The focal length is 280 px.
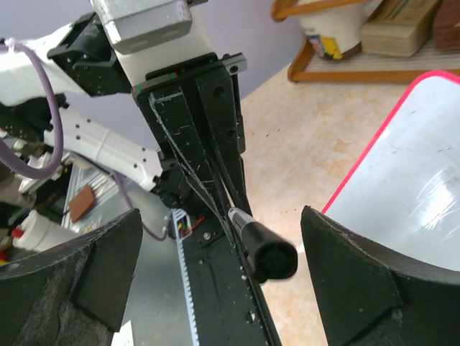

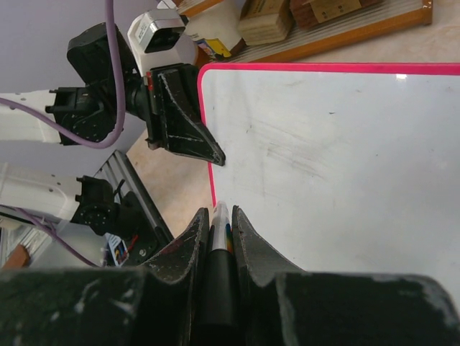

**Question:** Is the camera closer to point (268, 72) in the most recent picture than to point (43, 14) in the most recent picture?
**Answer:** Yes.

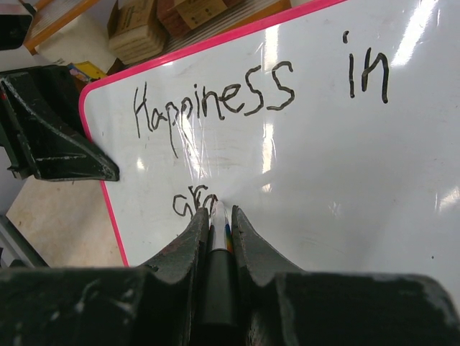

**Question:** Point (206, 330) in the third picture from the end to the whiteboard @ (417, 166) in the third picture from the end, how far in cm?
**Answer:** About 40.0 centimeters.

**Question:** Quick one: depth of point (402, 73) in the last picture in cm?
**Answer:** About 14.9 centimeters.

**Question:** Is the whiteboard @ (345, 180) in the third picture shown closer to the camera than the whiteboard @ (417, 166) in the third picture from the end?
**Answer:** Yes.

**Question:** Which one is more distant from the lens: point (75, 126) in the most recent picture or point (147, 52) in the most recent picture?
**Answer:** Point (147, 52) in the most recent picture.

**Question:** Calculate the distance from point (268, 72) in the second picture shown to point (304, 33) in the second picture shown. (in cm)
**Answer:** About 37.1 centimeters.

